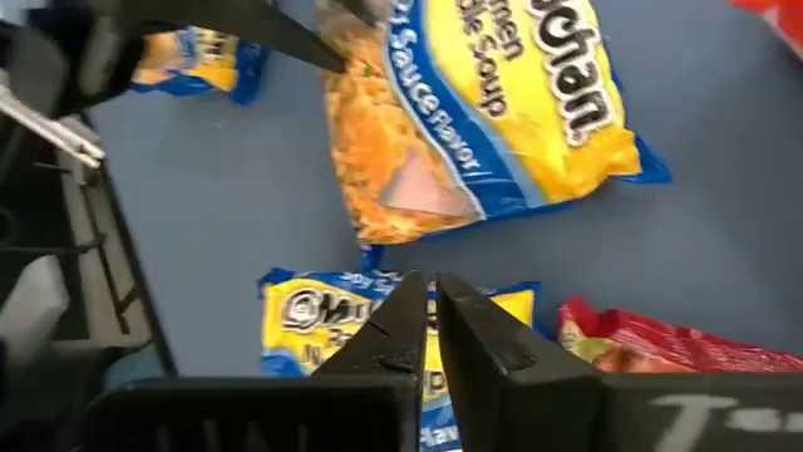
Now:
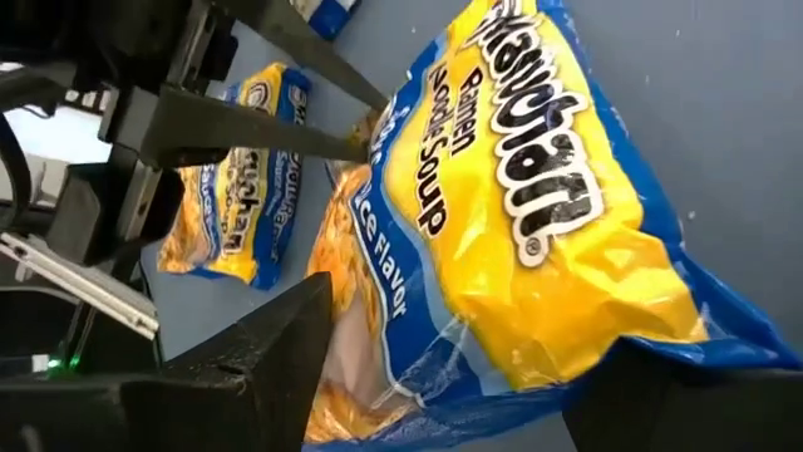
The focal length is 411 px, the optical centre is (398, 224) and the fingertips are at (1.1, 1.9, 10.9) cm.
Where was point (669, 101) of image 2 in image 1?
out of view
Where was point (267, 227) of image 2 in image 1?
[248, 44]
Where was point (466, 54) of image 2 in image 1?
out of view
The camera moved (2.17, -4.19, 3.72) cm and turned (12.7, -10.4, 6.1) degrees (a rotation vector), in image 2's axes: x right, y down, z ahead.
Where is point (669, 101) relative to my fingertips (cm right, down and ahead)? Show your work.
Same point in image 1: out of view, so can't triangulate
Depth ≈ 10.7 cm
Right of the camera = (x − centre x) × depth ÷ focal length = (669 − 398) × 10.7 ÷ 411 = 7.1 cm
Down from the camera = (y − centre y) × depth ÷ focal length = (101 − 224) × 10.7 ÷ 411 = -3.2 cm
Offset = (right, down, depth) − fingertips = (7.1, -3.2, 10.7) − (1.1, 1.9, 10.9) = (6.0, -5.1, -0.2) cm
Between the fingers? no
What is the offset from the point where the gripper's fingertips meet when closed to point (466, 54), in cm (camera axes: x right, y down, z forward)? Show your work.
Same point in image 1: out of view, so can't triangulate
Depth ≈ 12.1 cm
Right of the camera = (x − centre x) × depth ÷ focal length = (466 − 398) × 12.1 ÷ 411 = 2.0 cm
Down from the camera = (y − centre y) × depth ÷ focal length = (54 − 224) × 12.1 ÷ 411 = -5.0 cm
Offset = (right, down, depth) − fingertips = (2.0, -5.0, 12.1) − (1.1, 1.9, 10.9) = (0.9, -6.9, 1.2) cm
Between the fingers? no
